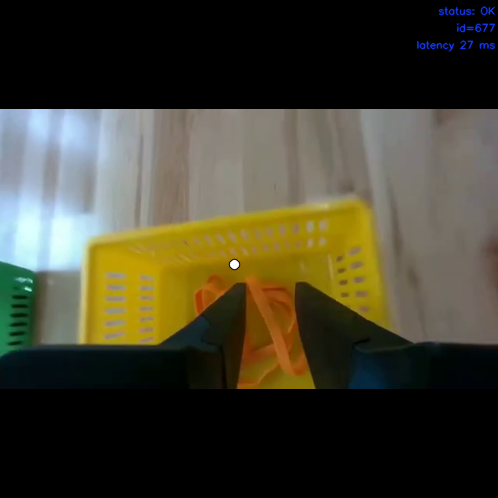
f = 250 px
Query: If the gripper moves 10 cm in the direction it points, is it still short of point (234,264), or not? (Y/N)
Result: N.
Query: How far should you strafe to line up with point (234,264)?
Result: 2.2 cm to the left.
